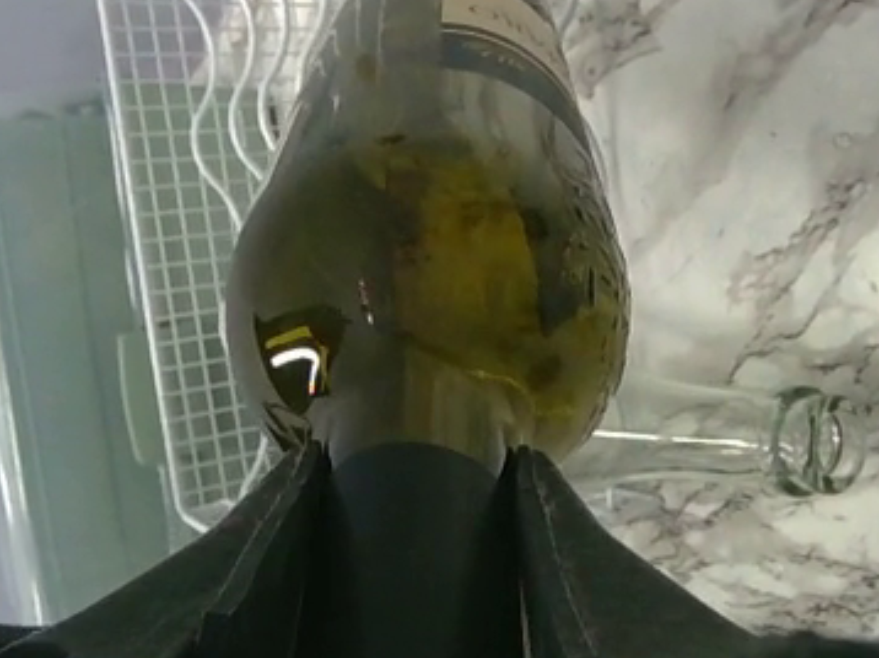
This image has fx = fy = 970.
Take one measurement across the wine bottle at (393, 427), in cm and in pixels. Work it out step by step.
Actual size ~ 5.7 cm
Edge pixels: (266, 427), (592, 427)
Size in the image = 592 - 266 = 326 px
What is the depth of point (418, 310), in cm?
14.7
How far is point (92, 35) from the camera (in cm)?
76.4
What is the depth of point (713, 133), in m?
0.35
